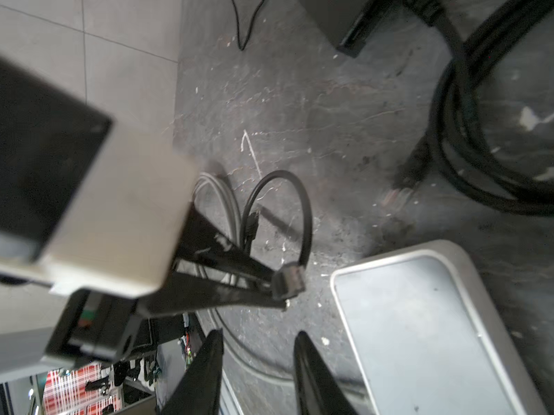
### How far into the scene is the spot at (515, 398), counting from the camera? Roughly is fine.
0.10 metres

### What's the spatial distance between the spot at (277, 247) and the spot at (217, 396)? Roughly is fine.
0.19 metres

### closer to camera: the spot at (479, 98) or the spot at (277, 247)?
the spot at (479, 98)

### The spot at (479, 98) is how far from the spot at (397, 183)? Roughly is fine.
0.05 metres

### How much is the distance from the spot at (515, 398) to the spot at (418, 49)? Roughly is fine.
0.16 metres

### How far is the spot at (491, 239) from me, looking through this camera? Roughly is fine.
0.12 metres

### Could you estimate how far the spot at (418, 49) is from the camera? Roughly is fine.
0.14 metres

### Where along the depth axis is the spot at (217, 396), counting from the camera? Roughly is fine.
0.06 metres

